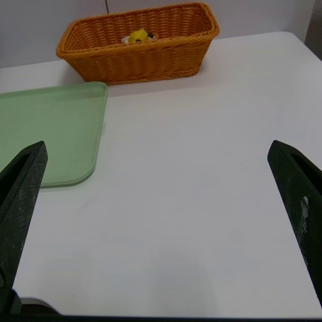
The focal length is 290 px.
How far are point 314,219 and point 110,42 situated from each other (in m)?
0.64

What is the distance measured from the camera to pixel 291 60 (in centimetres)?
56.5

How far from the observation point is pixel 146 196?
0.35 m

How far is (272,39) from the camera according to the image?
2.098 feet

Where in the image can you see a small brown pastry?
(138,36)

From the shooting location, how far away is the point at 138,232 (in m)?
0.32

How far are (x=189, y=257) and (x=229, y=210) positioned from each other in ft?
0.24

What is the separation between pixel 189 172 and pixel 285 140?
0.457 feet

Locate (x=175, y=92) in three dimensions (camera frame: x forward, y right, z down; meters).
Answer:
(0.522, 0.024, -0.121)

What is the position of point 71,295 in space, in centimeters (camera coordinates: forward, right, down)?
(27.2, -8.7, 13.1)

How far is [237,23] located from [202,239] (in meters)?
0.53

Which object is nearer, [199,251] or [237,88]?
[199,251]

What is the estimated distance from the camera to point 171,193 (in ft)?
1.17

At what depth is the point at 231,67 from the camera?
57.1 centimetres

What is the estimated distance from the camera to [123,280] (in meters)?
0.28

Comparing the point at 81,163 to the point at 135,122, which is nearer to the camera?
the point at 81,163

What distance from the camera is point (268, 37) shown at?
646 mm

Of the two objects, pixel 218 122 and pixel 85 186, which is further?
pixel 218 122
